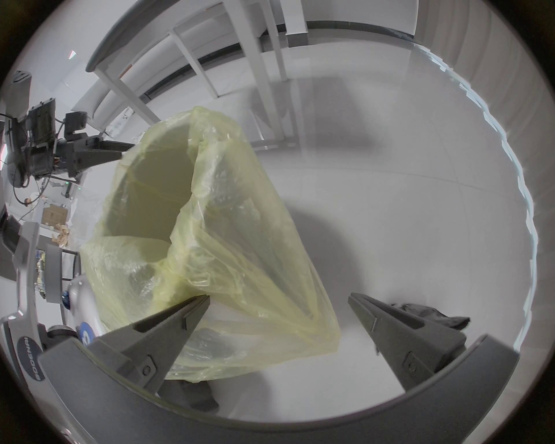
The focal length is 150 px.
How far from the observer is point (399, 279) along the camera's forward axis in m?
0.243

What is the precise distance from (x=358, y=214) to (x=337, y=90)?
1.543ft

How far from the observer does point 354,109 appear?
0.368 metres

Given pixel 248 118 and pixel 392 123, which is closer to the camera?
pixel 392 123

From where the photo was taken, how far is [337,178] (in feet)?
1.070

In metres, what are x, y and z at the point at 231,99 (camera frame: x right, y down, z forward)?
(-0.197, -0.531, 0.522)

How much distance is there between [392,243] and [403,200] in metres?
0.105

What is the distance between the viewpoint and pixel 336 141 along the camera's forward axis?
35.2 cm

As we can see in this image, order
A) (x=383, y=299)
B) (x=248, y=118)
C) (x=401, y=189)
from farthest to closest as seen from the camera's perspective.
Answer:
(x=248, y=118) > (x=401, y=189) > (x=383, y=299)

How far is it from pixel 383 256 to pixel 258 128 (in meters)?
0.488

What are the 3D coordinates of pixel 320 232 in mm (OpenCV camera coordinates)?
(90, 20, 307)

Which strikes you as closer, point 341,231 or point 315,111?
point 341,231

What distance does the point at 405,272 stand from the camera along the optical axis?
0.795 ft

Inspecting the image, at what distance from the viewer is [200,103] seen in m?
0.590

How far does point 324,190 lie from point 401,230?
19.3cm

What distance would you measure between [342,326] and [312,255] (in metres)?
0.162

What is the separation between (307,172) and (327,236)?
0.158 metres

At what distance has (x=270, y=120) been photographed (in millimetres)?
328

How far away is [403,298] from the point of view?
0.757ft

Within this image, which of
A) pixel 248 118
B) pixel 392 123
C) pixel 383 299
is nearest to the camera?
pixel 383 299

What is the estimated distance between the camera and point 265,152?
0.392 metres

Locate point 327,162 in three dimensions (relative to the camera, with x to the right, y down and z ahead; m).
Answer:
(0.122, -0.147, 0.343)

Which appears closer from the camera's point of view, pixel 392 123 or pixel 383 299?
pixel 383 299
